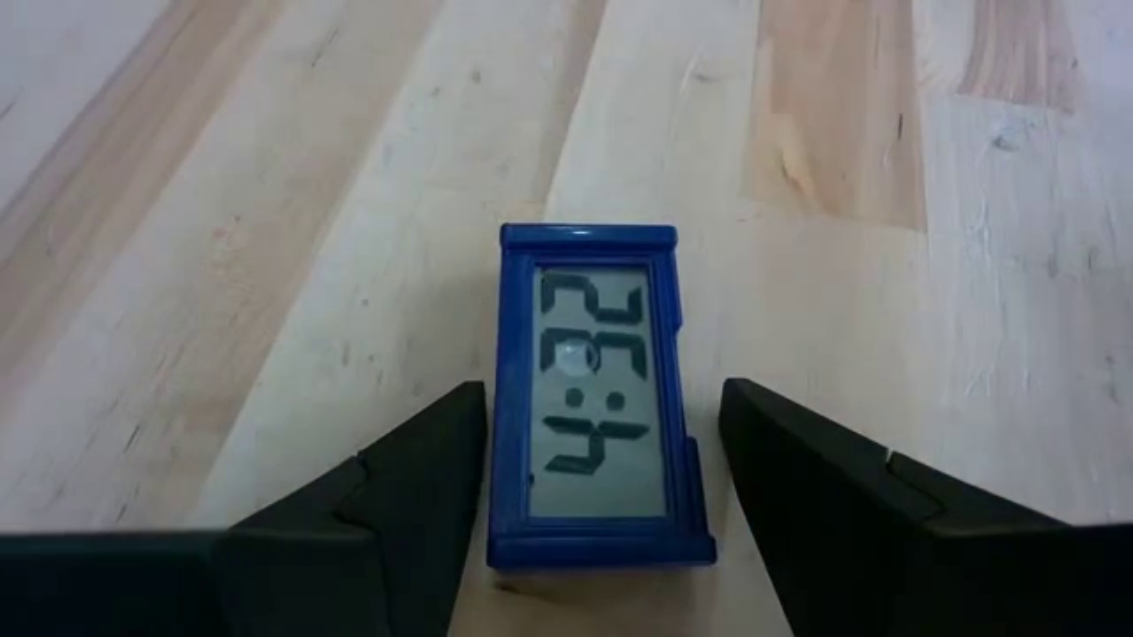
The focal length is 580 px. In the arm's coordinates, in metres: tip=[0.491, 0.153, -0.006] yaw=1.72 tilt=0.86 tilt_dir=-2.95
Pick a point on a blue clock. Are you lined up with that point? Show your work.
Blue clock: at (602, 400)
Spot straight below the gripper: (620, 416)
Gap right in the image ≈ -0.003 m
Gap up in the image ≈ -0.002 m
Image right, in the arm's axes = (cos(yaw), sin(yaw)) = (cos(1.72), sin(1.72)) = (-0.149, 0.989)
Image up, in the arm's axes = (-sin(yaw), cos(yaw)) = (-0.989, -0.149)
Move = gap right × image right + gap up × image up = -0.003 × (-0.149, 0.989) + (-0.002) × (-0.989, -0.149) = (0.002, -0.003) m
Goal = tip + move = (0.491, 0.153) + (0.002, -0.003) = (0.493, 0.150) m
Distance to move = √(0.002² + (-0.003)²) = 0.004 m
Lined up (within 0.02 m)? 0.004 < 0.02, so yes
